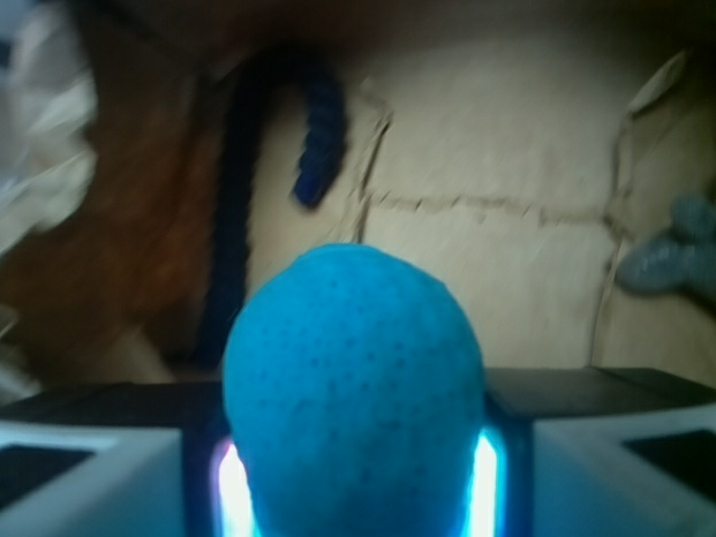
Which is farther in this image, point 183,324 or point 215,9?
point 183,324

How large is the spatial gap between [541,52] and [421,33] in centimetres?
5.1

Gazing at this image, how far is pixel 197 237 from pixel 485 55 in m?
0.16

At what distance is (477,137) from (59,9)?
15.4 cm

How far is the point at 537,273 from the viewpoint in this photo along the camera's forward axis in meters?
0.15

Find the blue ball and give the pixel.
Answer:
(353, 393)

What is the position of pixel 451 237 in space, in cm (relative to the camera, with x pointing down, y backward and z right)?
(-1.3, -16.4, 4.0)

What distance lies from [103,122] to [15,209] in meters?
0.07

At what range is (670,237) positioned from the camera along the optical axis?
0.408ft

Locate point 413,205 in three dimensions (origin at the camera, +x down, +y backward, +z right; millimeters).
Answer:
(-28, -170, 24)

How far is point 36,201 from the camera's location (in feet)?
0.32

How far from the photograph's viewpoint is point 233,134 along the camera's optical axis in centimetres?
18.8

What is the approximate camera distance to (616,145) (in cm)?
14.4

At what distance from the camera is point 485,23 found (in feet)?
0.51

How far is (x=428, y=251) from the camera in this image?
0.17 m

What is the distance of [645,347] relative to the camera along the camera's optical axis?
13.6cm
